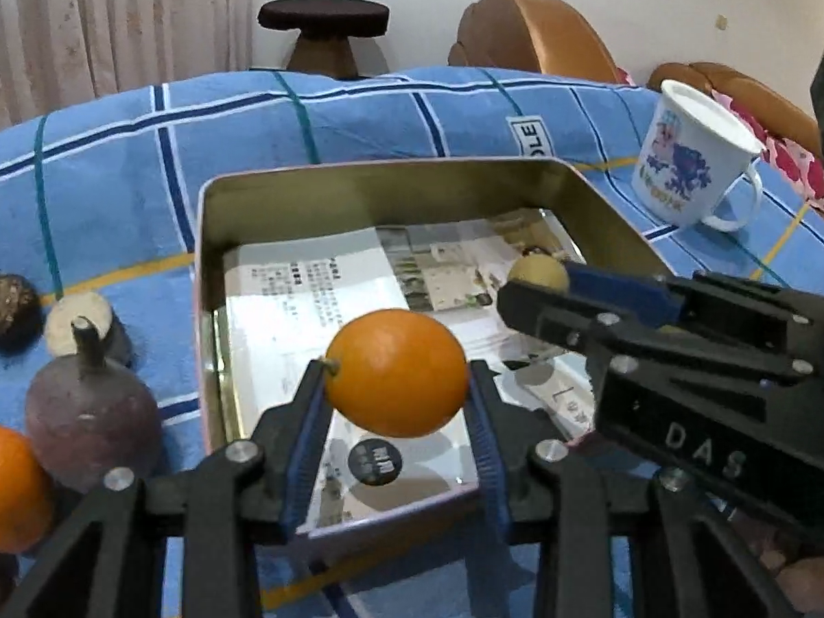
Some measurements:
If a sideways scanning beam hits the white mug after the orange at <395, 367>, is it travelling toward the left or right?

Right.

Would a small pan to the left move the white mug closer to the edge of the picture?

Yes.

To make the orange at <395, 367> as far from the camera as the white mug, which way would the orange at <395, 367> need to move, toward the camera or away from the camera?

Away from the camera.

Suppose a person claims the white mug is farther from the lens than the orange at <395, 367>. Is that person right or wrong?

Right.

